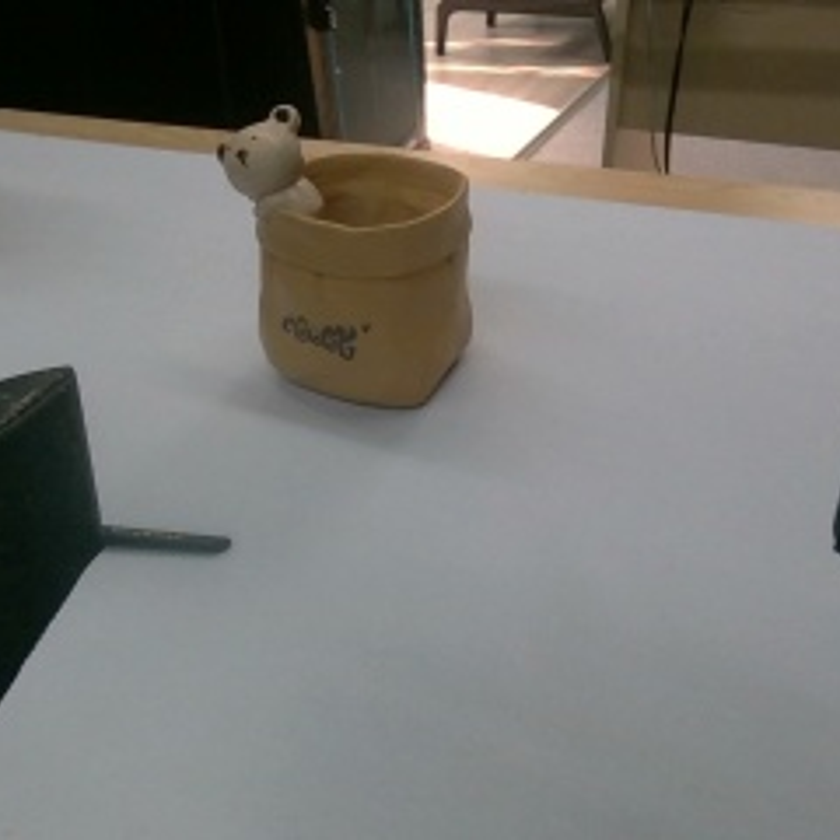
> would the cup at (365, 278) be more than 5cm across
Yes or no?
yes
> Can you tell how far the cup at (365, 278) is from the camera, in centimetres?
Estimated at 26cm.
